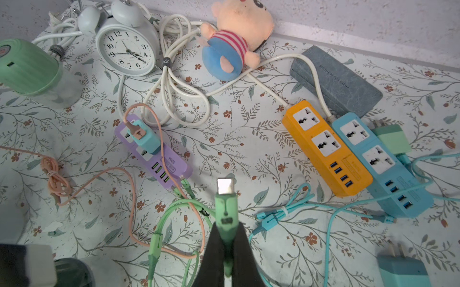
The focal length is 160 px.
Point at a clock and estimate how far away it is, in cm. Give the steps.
Pixel: (127, 36)
Opposite edges: (113, 68), (143, 17)
Size in pixels = sqrt((143 - 113)**2 + (68 - 17)**2) = 59 px
Real size ~ 12.2 cm
Depth = focal length * real size / size in pixels = 160 * 12.2 / 59 = 33.1 cm
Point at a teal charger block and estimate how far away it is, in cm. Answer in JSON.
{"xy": [149, 142], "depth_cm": 24.5}
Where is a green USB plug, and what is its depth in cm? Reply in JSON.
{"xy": [227, 222], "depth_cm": 7.7}
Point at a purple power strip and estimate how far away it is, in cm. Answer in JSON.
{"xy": [178, 166], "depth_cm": 26.6}
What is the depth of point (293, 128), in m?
0.286
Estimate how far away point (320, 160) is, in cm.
25.7
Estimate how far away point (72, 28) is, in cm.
46.4
